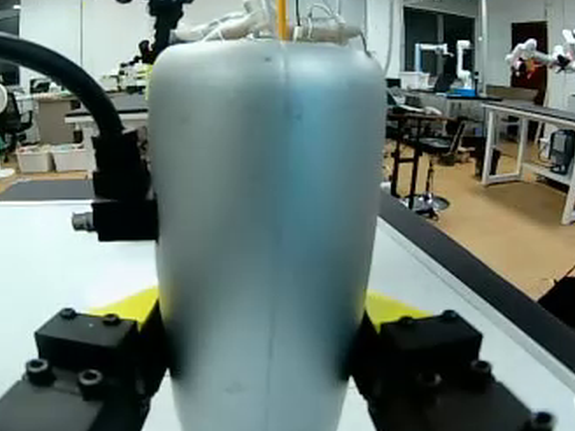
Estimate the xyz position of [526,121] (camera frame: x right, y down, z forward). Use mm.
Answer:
(2343, -807, 2971)

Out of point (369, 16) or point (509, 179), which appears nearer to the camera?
point (509, 179)

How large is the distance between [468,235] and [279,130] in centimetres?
240.8

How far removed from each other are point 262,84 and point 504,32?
679.5cm

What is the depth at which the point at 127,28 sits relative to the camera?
421.6cm

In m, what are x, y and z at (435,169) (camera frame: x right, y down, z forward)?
(1.571, -0.451, 3.685)

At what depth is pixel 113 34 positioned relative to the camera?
4.203 metres

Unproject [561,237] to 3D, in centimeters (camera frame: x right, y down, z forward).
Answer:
(189.3, 23.3, 205.1)

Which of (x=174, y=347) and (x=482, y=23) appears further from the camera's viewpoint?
(x=482, y=23)

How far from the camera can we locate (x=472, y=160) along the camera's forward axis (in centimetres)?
400.2

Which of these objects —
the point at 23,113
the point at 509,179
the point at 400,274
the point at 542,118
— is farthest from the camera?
the point at 23,113

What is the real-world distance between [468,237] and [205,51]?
239.8 cm

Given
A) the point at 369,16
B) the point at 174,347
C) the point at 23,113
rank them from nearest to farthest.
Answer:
the point at 174,347 < the point at 23,113 < the point at 369,16

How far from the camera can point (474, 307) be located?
11.45 inches

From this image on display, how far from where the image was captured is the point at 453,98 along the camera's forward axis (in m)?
3.644

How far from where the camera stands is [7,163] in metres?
3.433

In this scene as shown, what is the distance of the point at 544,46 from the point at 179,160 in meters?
6.657

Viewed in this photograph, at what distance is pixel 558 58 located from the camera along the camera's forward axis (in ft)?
7.631

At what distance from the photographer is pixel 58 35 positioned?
159.26 inches

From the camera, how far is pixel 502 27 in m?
4.898

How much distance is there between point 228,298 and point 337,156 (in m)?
0.038

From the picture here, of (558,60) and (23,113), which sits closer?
(558,60)

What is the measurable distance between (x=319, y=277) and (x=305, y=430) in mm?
51
